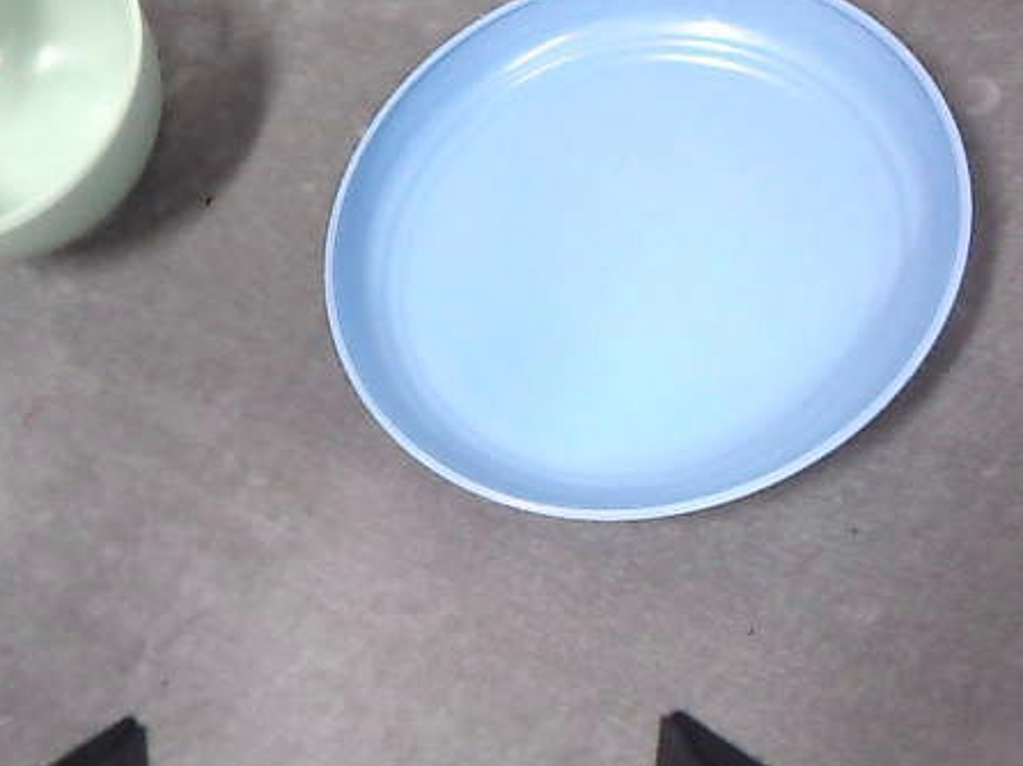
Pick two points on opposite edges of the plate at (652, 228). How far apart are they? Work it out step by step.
True size ≈ 20.1 cm
Edges: (325, 305), (969, 176)
Apparent size = √((969 - 325)² + (305 - 176)²) = 657 px
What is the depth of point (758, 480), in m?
0.300
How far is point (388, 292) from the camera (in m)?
0.369
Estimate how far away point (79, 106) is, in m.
0.428
